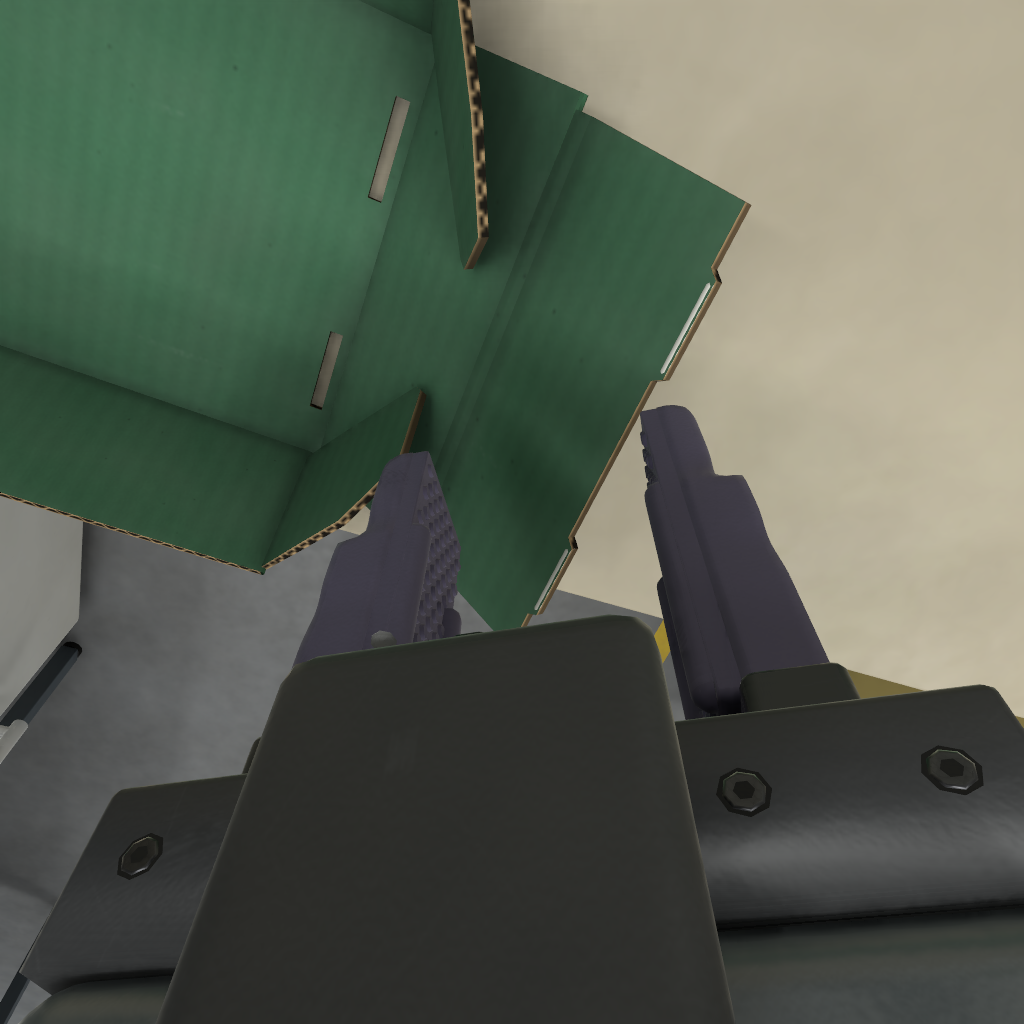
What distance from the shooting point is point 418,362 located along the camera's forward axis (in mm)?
243

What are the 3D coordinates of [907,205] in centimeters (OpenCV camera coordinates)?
(13.6, -10.6, 24.4)

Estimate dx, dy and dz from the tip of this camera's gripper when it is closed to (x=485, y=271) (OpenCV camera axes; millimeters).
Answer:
(-15, -68, 61)

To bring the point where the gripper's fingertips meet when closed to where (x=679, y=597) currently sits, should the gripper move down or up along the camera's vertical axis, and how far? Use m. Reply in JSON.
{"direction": "down", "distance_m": 0.019}

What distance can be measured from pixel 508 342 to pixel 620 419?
50 millimetres

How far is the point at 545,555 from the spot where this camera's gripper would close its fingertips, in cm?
5.6

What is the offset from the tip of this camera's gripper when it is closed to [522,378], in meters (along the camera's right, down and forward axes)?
(-0.004, -0.034, 0.055)

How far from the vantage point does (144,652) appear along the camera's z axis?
147.1cm

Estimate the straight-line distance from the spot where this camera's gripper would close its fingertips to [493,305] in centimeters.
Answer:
8.5

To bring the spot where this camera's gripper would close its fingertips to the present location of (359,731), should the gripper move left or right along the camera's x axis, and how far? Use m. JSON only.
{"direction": "left", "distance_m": 0.018}

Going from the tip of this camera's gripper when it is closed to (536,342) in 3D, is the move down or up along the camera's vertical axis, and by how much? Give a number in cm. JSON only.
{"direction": "up", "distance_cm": 4.3}

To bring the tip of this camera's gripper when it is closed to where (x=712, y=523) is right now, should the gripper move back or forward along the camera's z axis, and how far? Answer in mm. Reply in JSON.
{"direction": "back", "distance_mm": 47}

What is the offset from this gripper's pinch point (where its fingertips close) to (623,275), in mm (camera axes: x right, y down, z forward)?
(22, -55, 26)

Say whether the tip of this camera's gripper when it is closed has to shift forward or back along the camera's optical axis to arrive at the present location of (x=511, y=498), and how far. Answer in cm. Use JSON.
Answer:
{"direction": "forward", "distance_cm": 6.2}

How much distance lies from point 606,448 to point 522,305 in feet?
0.176

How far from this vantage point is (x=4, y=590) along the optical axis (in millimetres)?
1045

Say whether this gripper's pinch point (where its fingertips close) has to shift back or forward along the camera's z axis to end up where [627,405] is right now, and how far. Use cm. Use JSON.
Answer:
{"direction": "forward", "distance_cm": 2.7}

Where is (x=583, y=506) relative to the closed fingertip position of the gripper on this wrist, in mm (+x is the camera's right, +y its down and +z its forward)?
(13, 5, 41)

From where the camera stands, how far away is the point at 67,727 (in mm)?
1582

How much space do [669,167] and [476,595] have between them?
13.8 cm
